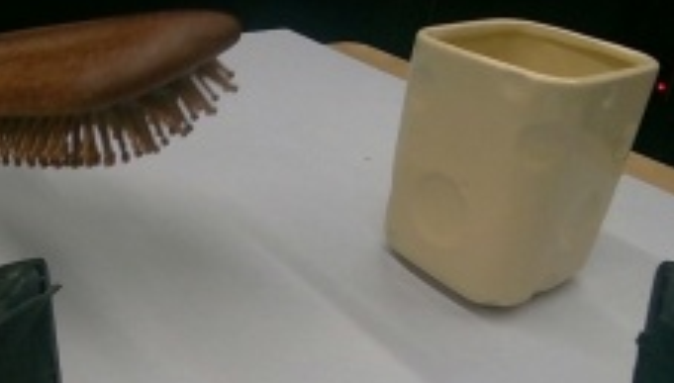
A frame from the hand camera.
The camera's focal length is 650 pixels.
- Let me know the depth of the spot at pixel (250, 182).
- 38.8 cm.
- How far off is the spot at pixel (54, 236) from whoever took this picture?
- It's roughly 31.2 cm from the lens.
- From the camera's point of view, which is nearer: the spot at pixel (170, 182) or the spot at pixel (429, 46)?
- The spot at pixel (429, 46).
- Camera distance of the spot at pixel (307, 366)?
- It's about 25.2 cm away.
